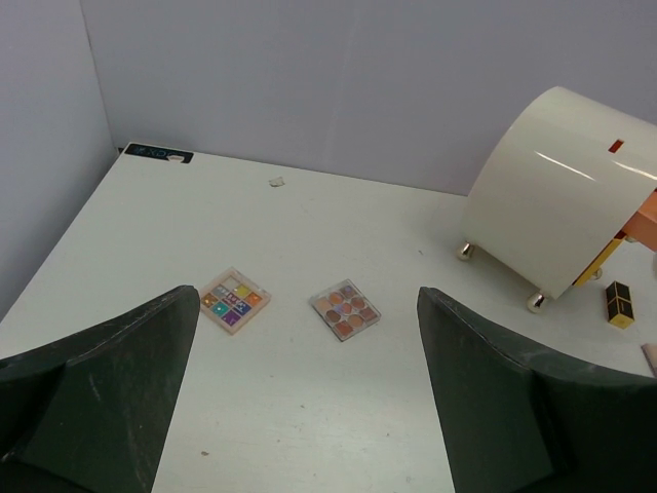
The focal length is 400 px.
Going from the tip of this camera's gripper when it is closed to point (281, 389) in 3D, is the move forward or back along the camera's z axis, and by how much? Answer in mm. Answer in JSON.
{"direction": "forward", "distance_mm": 289}

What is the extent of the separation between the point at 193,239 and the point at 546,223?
0.46 metres

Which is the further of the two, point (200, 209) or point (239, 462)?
point (200, 209)

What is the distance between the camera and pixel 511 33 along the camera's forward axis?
556 millimetres

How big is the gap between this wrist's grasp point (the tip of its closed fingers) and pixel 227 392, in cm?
32.2

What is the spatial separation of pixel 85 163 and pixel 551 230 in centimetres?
67.1

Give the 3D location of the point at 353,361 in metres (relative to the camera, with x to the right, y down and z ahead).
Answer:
(0.039, 0.131, 0.476)

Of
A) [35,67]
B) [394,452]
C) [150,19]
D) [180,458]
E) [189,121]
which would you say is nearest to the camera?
[180,458]

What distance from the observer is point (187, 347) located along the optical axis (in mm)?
140

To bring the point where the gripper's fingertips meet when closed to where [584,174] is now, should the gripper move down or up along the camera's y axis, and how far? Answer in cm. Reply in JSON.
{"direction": "up", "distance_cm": 10.2}

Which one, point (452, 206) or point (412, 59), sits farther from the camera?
point (452, 206)

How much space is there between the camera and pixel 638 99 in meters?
0.61

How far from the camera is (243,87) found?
0.63 m

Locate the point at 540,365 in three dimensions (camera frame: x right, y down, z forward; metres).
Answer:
(0.041, 0.022, 0.075)

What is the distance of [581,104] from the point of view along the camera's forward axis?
48.9 cm

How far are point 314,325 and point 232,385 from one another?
0.405 feet

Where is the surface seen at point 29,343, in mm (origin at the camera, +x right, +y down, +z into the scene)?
(-313, 100, 427)

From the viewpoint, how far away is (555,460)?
64 millimetres

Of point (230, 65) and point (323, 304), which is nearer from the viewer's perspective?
point (323, 304)

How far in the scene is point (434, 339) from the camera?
12.7 centimetres

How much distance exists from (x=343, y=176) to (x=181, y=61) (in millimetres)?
322

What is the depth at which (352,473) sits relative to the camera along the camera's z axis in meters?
0.39

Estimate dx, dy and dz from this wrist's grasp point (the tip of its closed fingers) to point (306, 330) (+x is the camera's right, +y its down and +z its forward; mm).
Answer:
(-12, 81, 346)

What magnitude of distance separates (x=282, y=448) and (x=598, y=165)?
1.484 feet

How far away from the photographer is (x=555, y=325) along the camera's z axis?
0.57 metres

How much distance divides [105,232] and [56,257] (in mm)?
66

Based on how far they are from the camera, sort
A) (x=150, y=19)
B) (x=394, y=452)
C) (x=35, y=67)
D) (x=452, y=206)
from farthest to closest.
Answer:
(x=452, y=206) > (x=150, y=19) > (x=35, y=67) > (x=394, y=452)
